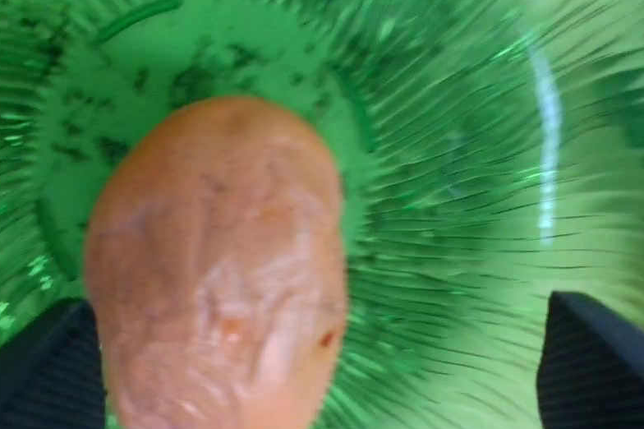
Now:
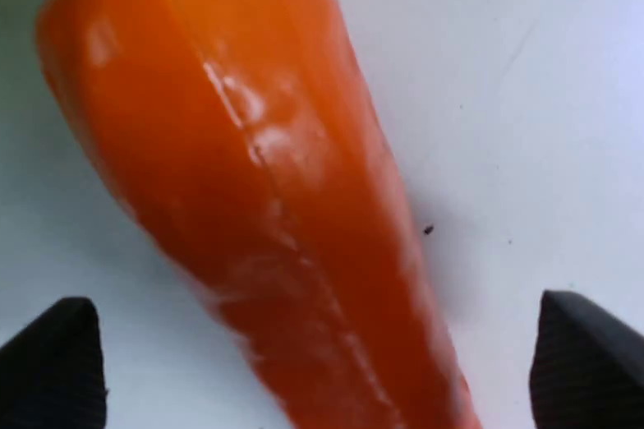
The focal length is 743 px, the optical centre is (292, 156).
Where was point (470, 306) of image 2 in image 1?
out of view
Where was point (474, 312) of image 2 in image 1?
out of view
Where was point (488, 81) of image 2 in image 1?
out of view
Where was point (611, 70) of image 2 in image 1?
out of view
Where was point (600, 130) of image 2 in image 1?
out of view
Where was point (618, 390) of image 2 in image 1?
on the gripper
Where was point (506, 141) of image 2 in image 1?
out of view
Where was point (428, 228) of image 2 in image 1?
out of view
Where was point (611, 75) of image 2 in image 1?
out of view
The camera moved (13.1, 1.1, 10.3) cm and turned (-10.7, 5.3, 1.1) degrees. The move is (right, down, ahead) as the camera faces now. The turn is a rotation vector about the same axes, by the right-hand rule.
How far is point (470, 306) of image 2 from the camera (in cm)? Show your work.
Same point in image 1: out of view, so can't triangulate
Depth by eye ≈ 15.4 cm
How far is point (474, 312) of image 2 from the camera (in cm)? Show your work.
Same point in image 1: out of view, so can't triangulate
Depth by eye ≈ 15.5 cm
